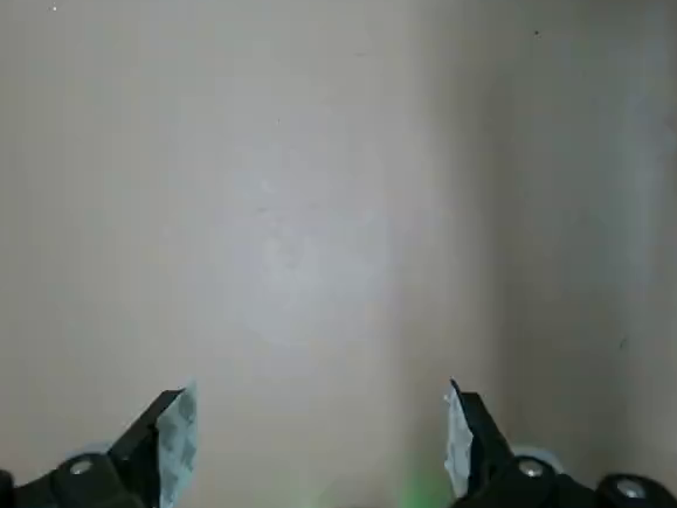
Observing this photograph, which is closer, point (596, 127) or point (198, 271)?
point (596, 127)

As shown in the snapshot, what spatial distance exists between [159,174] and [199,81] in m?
0.12

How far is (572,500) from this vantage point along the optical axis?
0.302ft

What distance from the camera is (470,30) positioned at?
19.17 inches

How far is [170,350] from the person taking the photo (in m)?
0.63

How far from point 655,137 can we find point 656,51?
0.09m

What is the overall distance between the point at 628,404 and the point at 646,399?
2.3 centimetres

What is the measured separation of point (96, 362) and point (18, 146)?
304 mm

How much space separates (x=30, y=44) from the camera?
0.53m

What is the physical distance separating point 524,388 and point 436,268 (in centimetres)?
21.0

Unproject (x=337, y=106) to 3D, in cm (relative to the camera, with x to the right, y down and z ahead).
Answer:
(-0.1, -17.0, 52.2)

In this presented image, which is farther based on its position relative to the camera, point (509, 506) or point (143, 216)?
point (143, 216)

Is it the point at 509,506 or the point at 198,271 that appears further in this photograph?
the point at 198,271

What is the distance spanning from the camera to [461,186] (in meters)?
0.54

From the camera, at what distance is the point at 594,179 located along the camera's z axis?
0.52 meters

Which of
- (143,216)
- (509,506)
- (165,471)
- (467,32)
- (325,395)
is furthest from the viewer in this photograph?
(325,395)

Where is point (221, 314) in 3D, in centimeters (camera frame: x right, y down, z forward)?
(-15.6, 8.1, 60.9)

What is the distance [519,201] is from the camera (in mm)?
534

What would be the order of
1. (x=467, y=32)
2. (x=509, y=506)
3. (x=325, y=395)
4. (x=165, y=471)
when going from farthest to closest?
(x=325, y=395), (x=467, y=32), (x=165, y=471), (x=509, y=506)

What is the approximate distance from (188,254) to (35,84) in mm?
267

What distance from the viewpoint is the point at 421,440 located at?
639mm

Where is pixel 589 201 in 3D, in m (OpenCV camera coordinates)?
(0.297, -0.062, 0.527)

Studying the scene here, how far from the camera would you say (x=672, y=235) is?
0.53 meters
